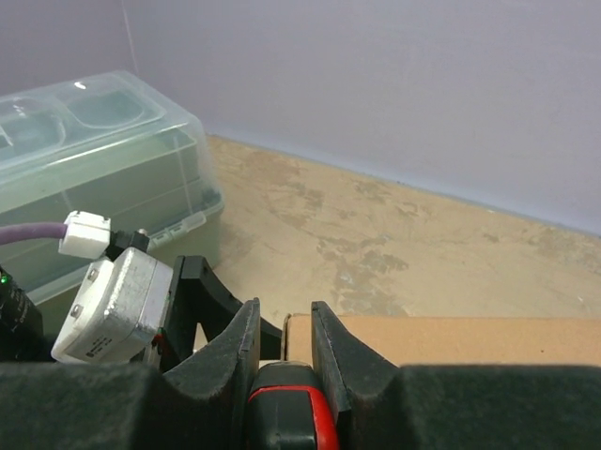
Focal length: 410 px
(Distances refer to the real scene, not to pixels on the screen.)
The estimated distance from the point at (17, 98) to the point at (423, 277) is 20 inches.
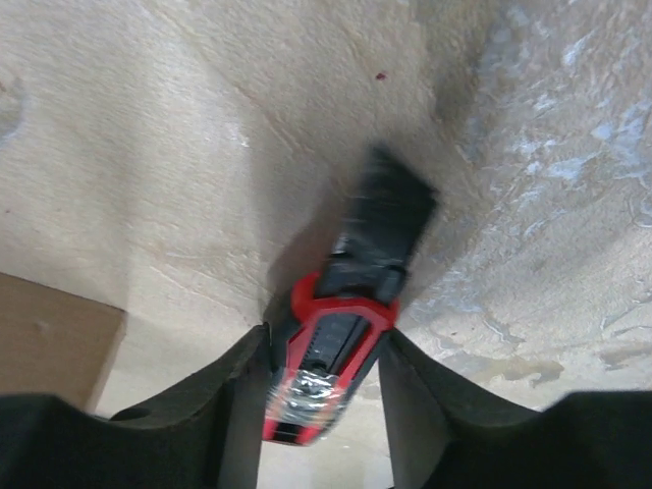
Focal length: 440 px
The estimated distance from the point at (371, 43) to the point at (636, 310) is 4 inches.
